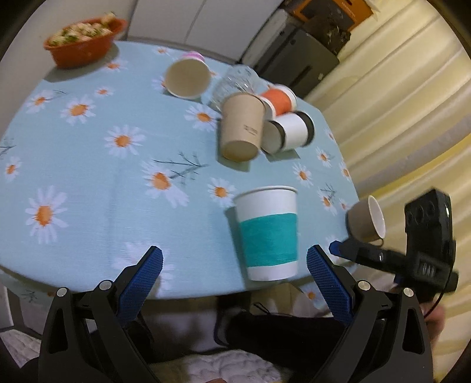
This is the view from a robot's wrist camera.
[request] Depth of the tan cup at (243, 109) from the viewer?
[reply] 9.0 inches.
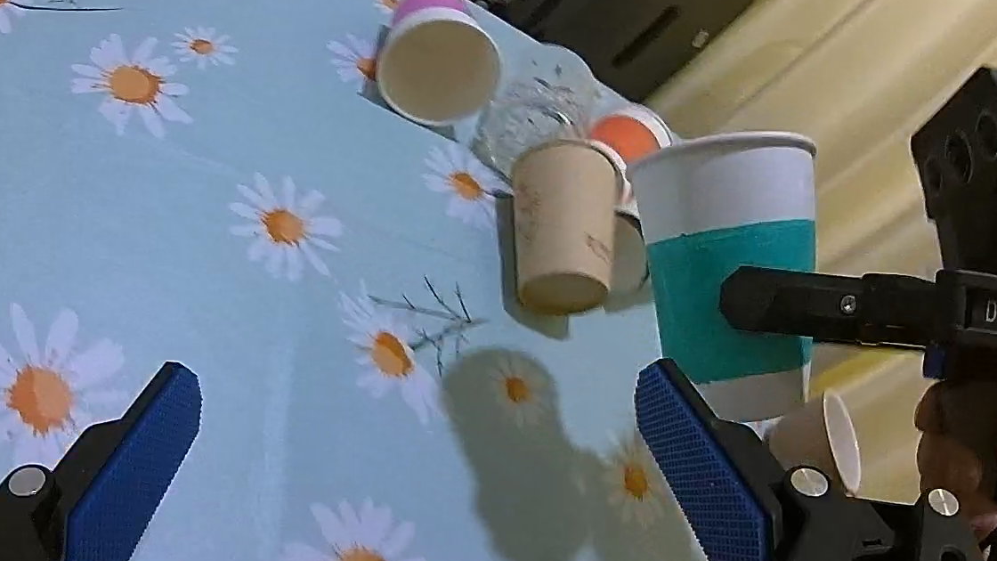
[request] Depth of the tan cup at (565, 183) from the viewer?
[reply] 12.0 inches.
